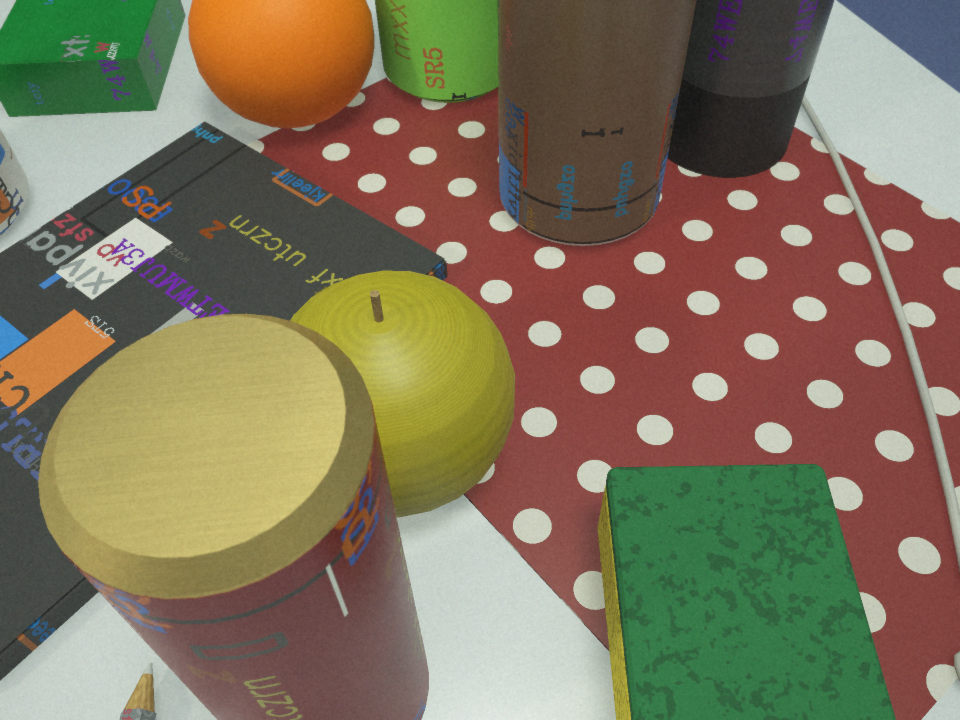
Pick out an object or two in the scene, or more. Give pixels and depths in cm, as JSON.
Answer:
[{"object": "can", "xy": [242, 520], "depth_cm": 12.6}]

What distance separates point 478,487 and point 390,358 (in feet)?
0.23

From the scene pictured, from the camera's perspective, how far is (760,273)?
1.094 ft

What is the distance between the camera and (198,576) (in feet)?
0.40

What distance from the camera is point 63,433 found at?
13.6 centimetres

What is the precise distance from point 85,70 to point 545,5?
0.23 metres

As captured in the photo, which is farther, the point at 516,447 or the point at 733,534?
the point at 516,447

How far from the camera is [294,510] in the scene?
0.13 metres

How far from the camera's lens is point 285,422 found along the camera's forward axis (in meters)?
0.14

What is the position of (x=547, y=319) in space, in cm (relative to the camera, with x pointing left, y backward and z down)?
(-2.5, -32.2, -1.5)

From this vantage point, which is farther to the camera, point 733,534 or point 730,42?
point 730,42

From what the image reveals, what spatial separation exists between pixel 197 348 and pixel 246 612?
1.75 inches

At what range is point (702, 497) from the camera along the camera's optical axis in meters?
0.24

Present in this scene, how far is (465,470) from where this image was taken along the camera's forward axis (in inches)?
9.44

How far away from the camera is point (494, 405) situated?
0.24 meters

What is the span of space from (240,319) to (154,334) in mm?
15

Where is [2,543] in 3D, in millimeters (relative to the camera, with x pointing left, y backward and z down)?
(143, -261, 55)

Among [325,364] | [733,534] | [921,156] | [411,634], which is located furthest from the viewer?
[921,156]
